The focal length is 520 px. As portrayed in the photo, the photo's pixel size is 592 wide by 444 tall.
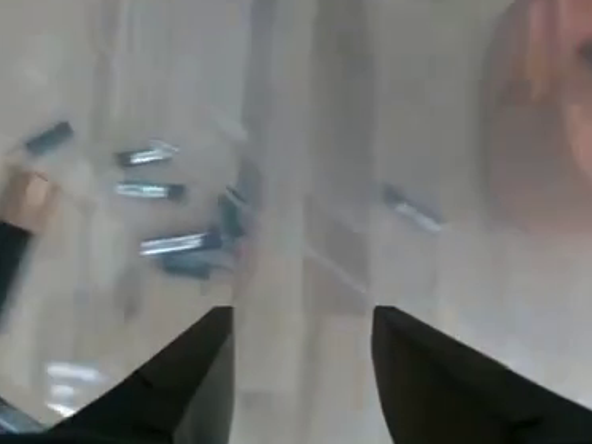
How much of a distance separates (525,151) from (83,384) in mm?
322

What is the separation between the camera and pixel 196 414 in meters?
0.067

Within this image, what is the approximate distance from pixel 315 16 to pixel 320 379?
24.3 cm

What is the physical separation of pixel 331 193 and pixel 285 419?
0.145m

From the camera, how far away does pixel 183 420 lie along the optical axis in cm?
6.1

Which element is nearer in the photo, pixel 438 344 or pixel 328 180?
pixel 438 344

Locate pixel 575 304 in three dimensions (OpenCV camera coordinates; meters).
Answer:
(0.177, 0.053, 0.337)

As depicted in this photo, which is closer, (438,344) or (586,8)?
(438,344)

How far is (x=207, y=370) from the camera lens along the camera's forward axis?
74 millimetres

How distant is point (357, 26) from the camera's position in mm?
362

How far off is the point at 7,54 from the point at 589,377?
435mm

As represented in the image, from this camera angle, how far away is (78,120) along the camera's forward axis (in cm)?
33.5

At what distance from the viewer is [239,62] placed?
13.82 inches

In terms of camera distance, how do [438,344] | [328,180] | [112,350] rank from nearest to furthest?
[438,344], [112,350], [328,180]

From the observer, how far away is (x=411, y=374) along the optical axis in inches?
3.29

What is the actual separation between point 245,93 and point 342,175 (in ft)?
0.281

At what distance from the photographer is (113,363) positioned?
308mm

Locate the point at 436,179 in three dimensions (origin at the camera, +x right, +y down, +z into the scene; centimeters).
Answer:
(9.2, -2.8, 34.6)

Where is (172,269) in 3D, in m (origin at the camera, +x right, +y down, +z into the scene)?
(-0.079, 0.030, 0.322)

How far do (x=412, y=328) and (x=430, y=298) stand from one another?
24.8 cm

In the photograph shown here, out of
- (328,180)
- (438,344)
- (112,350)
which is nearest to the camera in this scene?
(438,344)

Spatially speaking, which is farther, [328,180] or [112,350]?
[328,180]

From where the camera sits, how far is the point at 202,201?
332 mm
